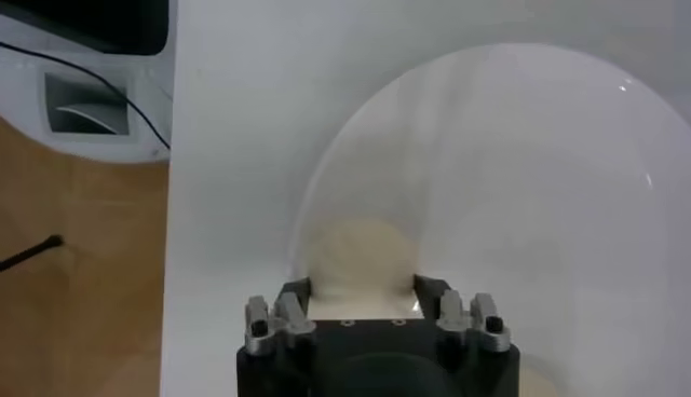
**Question:** Which is nearest the camera out of pixel <5, 243> and pixel <626, 268>?
**Answer:** pixel <626, 268>

**Question:** What depth would a depth sensor at the camera report for pixel <63, 359>?
**Answer:** 39.4 inches

**Question:** Let me check the distance from pixel <5, 243> to pixel <92, 323>.
**Answer:** 12.8 inches

**Question:** what's the real distance pixel <234, 111> to pixel <63, 359>
**Answer:** 45.6 inches

**Question:** Compute the depth of pixel <234, 111> in camera coordinates.
**Answer:** 10.2 inches

**Question:** Camera distance of pixel <53, 196>?
**Answer:** 38.9 inches

**Question:** What's the camera depth reading for pixel <469, 144>?
**Answer:** 10.3 inches

